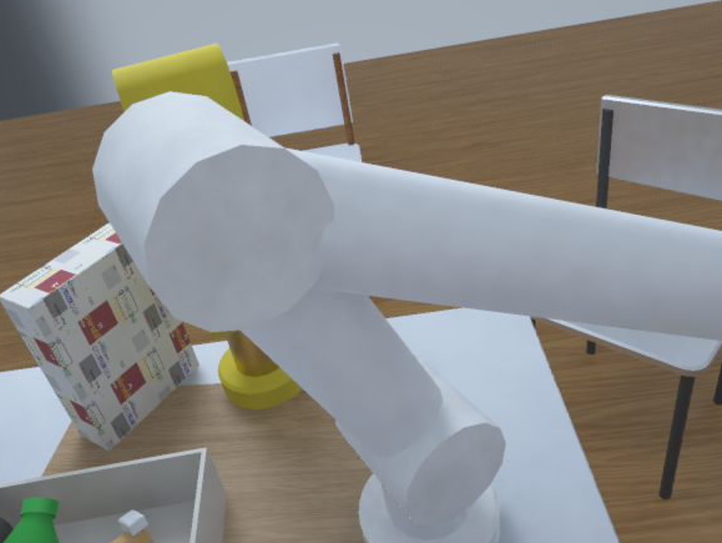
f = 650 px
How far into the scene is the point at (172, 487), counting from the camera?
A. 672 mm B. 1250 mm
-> A.
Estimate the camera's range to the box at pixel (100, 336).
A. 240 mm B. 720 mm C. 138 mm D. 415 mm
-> B.
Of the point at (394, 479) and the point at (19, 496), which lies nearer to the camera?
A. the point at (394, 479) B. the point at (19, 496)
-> A.
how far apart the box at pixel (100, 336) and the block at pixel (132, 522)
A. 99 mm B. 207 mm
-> B.
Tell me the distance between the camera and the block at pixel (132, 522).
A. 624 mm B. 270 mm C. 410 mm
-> A.
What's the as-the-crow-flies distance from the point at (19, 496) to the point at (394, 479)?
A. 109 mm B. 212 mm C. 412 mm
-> C.
